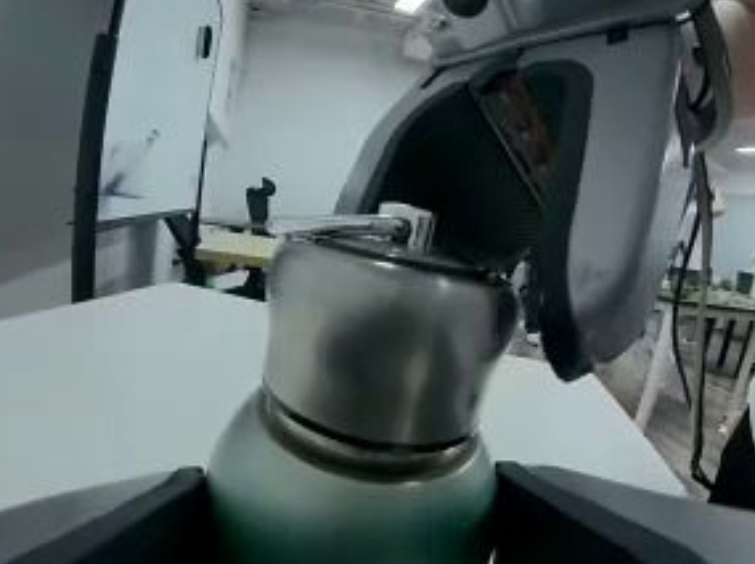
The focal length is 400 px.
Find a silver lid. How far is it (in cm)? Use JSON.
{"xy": [385, 345], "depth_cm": 7.3}
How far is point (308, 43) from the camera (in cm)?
434.4
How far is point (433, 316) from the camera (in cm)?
7.2
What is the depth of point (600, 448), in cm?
26.9
